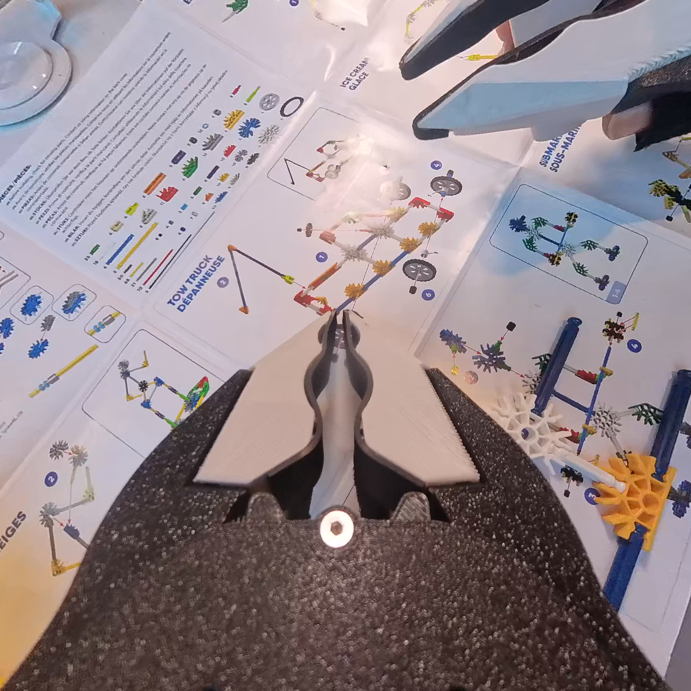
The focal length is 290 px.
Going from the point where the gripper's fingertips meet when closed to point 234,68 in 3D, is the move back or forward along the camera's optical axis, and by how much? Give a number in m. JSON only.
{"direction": "forward", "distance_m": 0.054}

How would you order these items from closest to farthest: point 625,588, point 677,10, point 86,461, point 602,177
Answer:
point 677,10, point 625,588, point 86,461, point 602,177

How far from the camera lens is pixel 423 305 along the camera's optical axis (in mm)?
159

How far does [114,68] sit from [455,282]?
281mm

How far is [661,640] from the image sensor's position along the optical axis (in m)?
0.116

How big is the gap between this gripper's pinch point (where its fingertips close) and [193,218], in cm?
11.8

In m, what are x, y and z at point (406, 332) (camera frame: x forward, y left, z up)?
(0.155, -0.033, 0.007)

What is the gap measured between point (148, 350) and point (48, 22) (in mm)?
289

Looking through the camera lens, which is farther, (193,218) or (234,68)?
(234,68)

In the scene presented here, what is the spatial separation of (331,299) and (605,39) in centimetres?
13.2

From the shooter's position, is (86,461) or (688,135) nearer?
(86,461)

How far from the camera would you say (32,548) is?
138 millimetres

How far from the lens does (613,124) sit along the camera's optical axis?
0.359 feet

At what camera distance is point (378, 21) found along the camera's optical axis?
0.685 ft

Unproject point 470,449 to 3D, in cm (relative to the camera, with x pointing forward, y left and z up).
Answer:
(7.1, -3.1, -2.5)

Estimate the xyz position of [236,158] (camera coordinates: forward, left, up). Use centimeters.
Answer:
(19.1, 7.2, 12.3)

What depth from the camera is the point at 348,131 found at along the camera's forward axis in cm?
19.1

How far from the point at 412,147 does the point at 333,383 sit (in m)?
0.158

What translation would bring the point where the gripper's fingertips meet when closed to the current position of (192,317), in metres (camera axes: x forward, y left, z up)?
(0.011, 0.086, 0.002)

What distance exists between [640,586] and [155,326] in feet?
0.853

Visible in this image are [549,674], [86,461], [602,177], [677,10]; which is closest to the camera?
[549,674]

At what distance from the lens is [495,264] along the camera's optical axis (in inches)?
6.38

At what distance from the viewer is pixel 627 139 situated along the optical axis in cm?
17.5

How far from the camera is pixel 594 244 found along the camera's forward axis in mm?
161

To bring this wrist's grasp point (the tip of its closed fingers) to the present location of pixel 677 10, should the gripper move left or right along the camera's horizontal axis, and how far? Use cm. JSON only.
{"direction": "right", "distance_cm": 9.1}

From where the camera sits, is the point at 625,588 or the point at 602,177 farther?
the point at 602,177

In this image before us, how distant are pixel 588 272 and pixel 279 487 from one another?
0.617 feet
